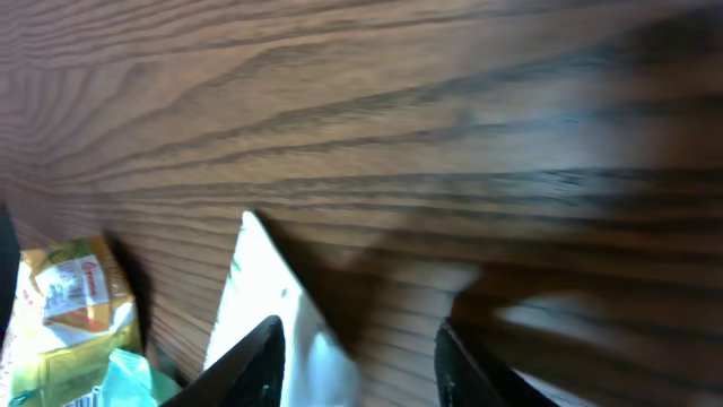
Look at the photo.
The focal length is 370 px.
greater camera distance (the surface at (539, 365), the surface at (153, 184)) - The surface at (153, 184)
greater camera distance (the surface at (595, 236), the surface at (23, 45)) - The surface at (23, 45)
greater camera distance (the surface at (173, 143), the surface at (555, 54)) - The surface at (173, 143)
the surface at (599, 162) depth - 7.1 centimetres
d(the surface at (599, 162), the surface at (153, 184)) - 17.6 centimetres
